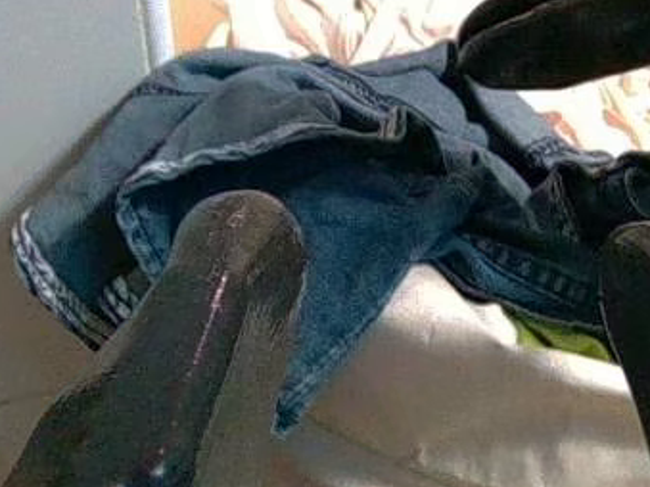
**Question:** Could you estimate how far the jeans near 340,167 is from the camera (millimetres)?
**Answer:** 291 mm

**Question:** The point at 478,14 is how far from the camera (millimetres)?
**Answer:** 245 mm

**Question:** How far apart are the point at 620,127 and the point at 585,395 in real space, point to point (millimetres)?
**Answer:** 243 mm

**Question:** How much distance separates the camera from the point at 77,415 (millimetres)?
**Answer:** 65 mm

